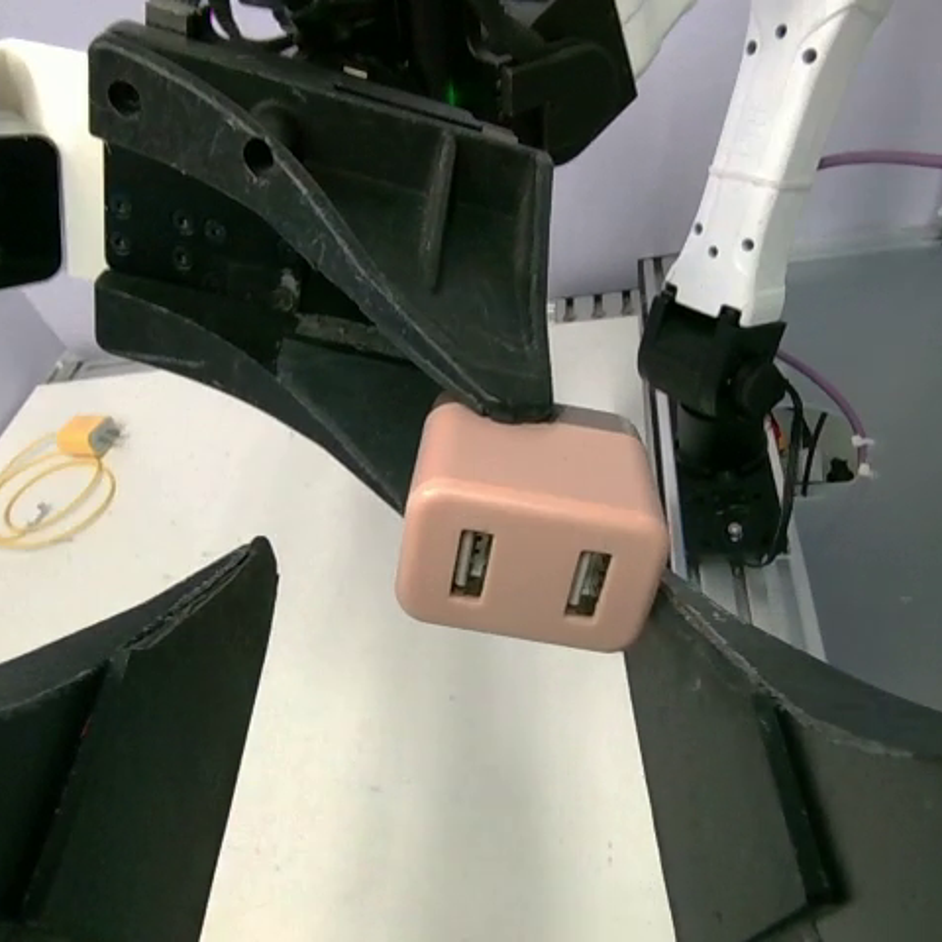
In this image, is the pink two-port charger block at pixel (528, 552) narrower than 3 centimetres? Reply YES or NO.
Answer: NO.
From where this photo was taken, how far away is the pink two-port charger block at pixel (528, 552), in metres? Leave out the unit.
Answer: 0.119
